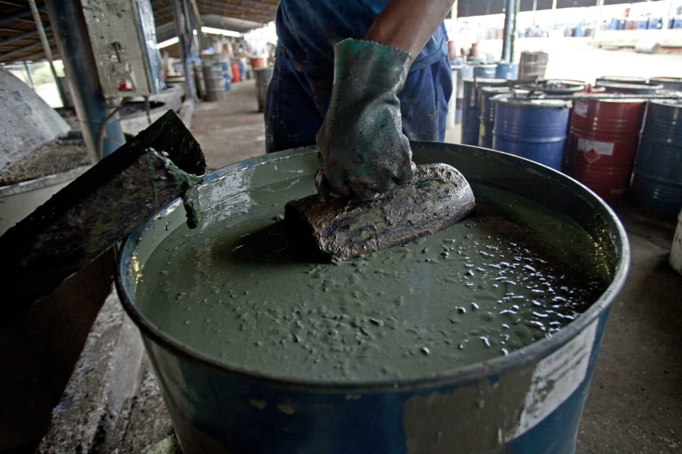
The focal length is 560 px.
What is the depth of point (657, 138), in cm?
407.5
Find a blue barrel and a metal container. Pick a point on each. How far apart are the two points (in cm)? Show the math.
Blue barrel: pixel (531, 129), depth ~ 434.5 cm
Metal container: pixel (604, 144), depth ~ 436.3 cm
Offset in the image plane ~ 59.1 cm
Depth offset = 436.3 - 434.5 = 1.8 cm
Straight-line distance = sqrt(offset in the image plane**2 + depth offset**2) = sqrt(59.1**2 + 1.8**2) = 59.1 cm
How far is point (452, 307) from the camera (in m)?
1.35
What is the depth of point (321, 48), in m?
2.20
